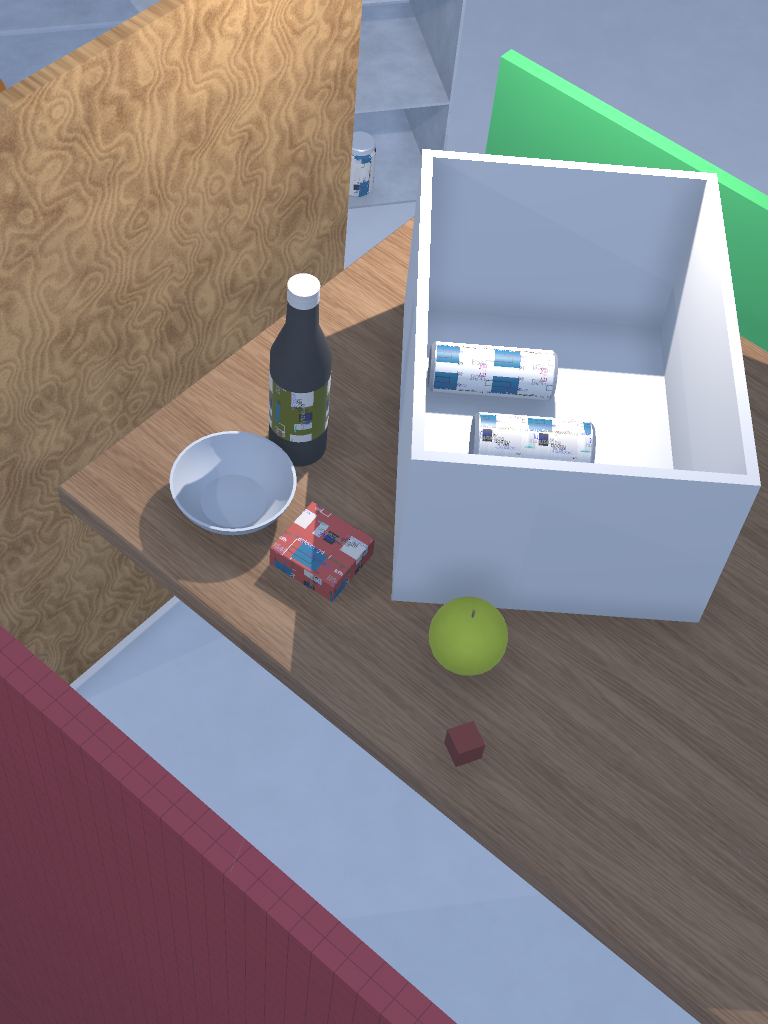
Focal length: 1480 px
1. Depth to the can located at (492, 370), please.
155 cm
2. Depth to the spot at pixel (502, 616), please.
137 cm
3. Depth to the bowl located at (233, 482), please.
150 cm
4. Depth to the box located at (321, 551), please.
143 cm
